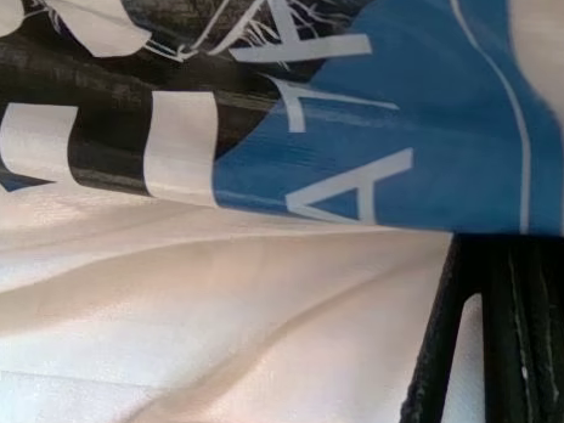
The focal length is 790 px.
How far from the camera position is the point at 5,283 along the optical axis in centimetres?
16.2

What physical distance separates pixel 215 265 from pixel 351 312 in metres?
0.027

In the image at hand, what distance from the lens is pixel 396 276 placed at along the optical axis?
0.443 ft

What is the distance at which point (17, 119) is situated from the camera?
0.447 feet

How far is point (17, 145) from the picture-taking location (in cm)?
13.6

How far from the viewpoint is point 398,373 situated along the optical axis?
139mm

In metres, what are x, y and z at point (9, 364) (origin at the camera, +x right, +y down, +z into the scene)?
(-0.055, 0.032, 0.172)

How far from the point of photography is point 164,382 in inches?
6.13

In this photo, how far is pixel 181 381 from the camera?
0.155 metres

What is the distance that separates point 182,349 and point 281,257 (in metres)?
0.027

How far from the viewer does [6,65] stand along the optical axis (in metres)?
0.136

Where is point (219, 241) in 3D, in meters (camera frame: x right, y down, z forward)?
(-0.011, 0.006, 0.147)

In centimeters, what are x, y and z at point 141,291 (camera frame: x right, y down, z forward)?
(-2.6, 1.5, 15.6)

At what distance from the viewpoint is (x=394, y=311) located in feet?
0.448

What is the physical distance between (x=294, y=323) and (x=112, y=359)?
39 mm
